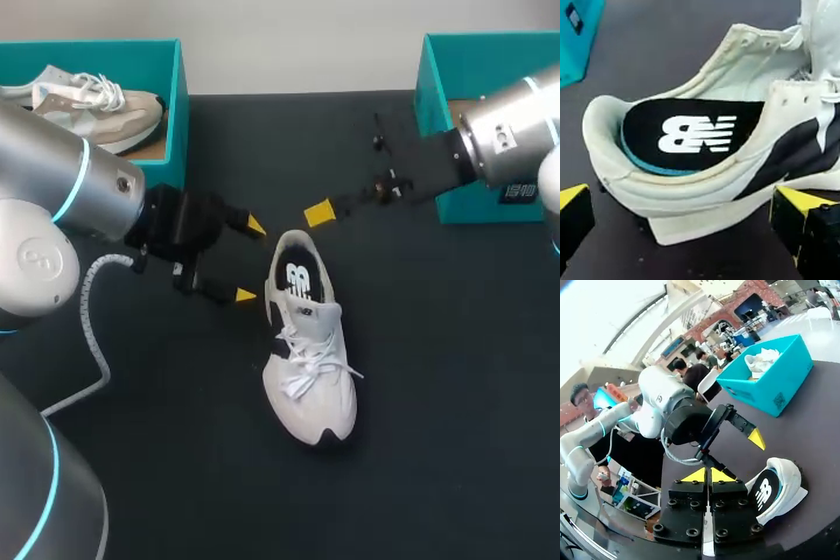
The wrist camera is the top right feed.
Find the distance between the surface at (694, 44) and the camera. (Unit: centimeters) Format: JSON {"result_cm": 34.9}
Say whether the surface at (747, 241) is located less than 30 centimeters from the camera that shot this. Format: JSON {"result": true}
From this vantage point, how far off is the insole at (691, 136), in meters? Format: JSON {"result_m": 0.156}
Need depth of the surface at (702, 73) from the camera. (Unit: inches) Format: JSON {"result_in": 6.7}
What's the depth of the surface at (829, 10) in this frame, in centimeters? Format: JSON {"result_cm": 8.9}
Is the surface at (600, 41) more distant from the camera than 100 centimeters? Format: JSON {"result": false}
